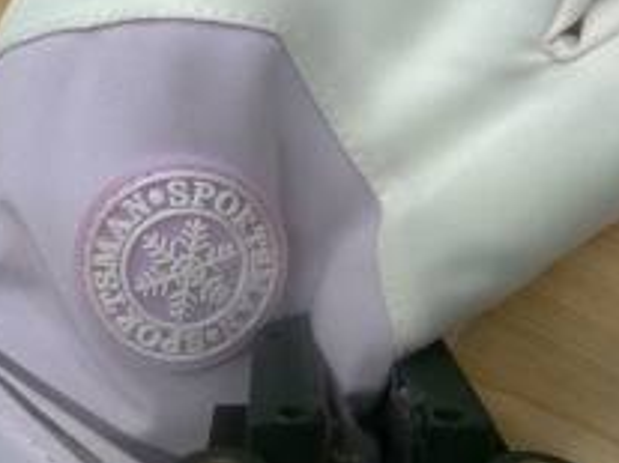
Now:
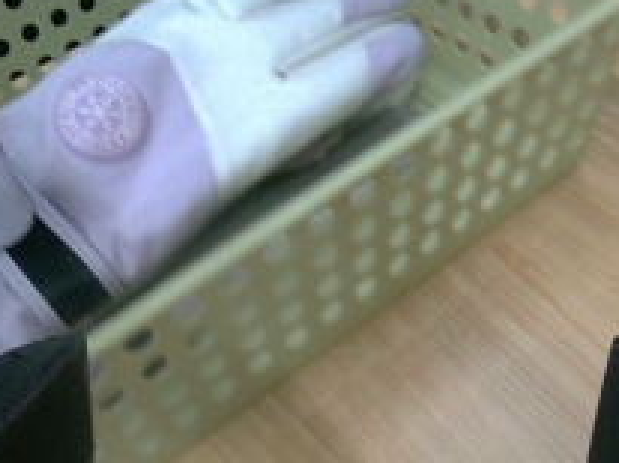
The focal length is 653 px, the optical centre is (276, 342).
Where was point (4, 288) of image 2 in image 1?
out of view
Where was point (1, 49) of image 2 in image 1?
out of view
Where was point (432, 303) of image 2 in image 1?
out of view
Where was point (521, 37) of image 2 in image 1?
out of view
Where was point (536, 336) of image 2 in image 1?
out of view
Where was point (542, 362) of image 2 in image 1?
out of view
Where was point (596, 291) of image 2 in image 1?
out of view
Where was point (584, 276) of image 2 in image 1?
out of view
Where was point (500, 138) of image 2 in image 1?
out of view
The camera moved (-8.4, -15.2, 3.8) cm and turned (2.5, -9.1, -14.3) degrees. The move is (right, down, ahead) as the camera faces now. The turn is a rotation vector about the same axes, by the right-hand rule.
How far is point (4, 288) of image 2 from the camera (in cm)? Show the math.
Same point in image 1: out of view, so can't triangulate
Depth ≈ 19.4 cm
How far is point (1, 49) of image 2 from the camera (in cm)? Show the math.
Same point in image 1: out of view, so can't triangulate
Depth ≈ 29.6 cm
